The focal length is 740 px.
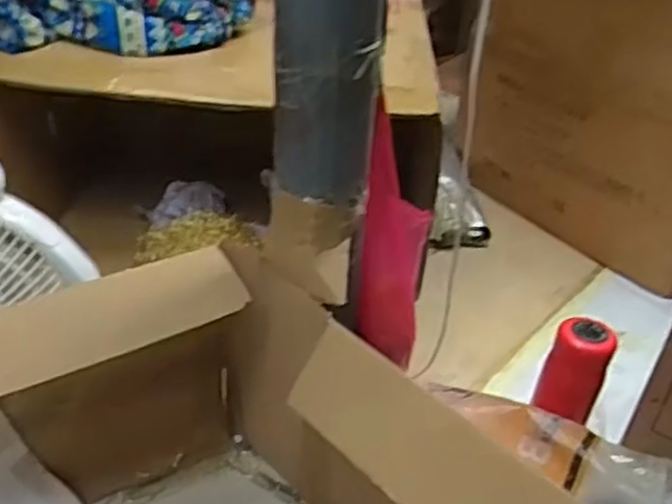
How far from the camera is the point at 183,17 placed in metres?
1.12

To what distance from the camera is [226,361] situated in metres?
0.87

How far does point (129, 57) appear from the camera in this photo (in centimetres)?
108.8

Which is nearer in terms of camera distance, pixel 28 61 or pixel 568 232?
pixel 28 61

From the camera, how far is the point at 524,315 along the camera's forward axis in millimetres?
1204

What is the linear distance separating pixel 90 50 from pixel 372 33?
2.009 ft

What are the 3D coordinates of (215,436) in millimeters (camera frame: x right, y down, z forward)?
(-148, 226, 877)

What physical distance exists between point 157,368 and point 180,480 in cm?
13.5

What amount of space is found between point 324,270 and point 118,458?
1.159 ft

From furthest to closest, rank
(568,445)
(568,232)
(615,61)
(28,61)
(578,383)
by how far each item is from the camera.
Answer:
(568,232)
(615,61)
(28,61)
(578,383)
(568,445)

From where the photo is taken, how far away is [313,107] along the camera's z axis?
2.054ft

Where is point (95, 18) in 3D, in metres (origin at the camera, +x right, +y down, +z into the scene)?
(-0.333, -0.318, 1.078)

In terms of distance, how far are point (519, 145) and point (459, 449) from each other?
1.00 meters

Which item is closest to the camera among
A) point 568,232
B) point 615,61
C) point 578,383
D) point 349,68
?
point 349,68

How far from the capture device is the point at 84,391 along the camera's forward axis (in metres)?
0.79

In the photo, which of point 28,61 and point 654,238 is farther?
point 654,238

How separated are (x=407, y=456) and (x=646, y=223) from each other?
32.66 inches

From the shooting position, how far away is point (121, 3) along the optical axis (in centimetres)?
110.2

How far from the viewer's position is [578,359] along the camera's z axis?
0.83 metres

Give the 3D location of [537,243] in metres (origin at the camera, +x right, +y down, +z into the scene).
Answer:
(0.375, -0.013, 1.381)

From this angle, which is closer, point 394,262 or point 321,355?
point 321,355

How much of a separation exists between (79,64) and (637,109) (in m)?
0.85

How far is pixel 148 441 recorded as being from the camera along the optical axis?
0.84 m
